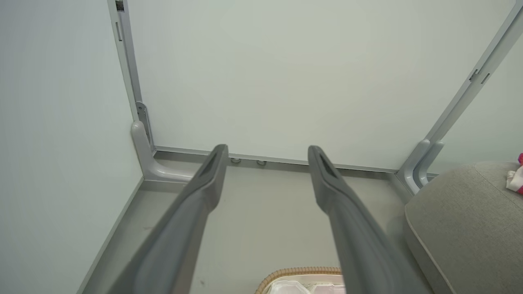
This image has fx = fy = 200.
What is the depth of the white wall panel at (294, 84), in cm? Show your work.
Real span ≈ 97.7 cm
Endpoints: (140, 84), (461, 84)
Apparent span = 461 - 140 = 321 px
Depth = focal length * real span / apparent span = 200 * 97.7 / 321 = 60.9 cm
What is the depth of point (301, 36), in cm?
50.0
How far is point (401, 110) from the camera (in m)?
0.644
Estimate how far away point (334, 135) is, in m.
0.691
